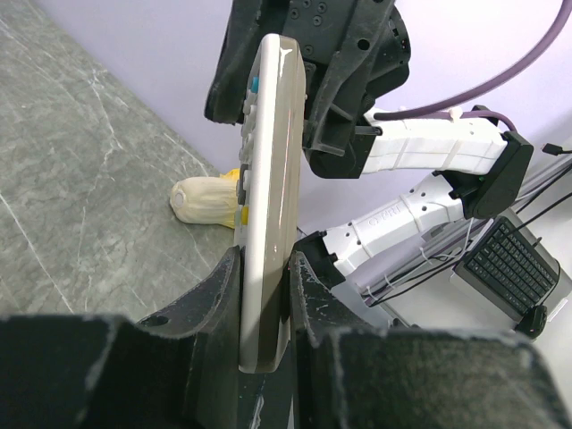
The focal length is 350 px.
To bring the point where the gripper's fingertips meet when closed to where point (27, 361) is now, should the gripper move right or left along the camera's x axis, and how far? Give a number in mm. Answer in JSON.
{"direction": "left", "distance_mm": 18}

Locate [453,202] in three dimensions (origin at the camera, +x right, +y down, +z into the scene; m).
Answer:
(0.226, -0.019, 0.467)

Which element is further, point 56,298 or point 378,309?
point 378,309

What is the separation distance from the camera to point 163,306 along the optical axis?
445mm

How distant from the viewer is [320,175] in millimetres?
364

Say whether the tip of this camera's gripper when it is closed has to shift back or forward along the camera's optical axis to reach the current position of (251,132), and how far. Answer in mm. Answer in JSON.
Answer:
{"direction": "back", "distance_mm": 18}

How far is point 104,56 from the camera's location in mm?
749

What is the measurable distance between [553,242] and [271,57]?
3.010ft

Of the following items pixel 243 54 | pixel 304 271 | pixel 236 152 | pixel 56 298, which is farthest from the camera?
pixel 236 152

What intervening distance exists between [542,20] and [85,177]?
79.5cm

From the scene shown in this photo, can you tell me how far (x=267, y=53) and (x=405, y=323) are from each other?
964 mm

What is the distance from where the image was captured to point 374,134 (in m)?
0.348

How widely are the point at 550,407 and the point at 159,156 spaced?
0.684 metres

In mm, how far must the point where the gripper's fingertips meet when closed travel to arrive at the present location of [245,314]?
67

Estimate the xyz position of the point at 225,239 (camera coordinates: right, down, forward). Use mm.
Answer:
(-106, 42, 631)

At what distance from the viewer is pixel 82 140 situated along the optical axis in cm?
53.5

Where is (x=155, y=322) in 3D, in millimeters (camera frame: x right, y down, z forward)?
(-28, 22, 74)

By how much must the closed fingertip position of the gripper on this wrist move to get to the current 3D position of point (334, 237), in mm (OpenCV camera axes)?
(80, 13, 373)

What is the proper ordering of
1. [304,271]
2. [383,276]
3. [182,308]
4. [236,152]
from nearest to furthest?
[182,308], [304,271], [236,152], [383,276]

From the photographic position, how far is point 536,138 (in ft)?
2.281

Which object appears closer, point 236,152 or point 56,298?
point 56,298

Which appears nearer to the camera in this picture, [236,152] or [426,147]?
[426,147]

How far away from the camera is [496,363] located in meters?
0.033

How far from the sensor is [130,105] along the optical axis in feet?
2.278

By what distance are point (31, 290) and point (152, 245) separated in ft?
0.550

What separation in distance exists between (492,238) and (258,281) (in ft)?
2.366

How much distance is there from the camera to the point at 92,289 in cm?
39.1
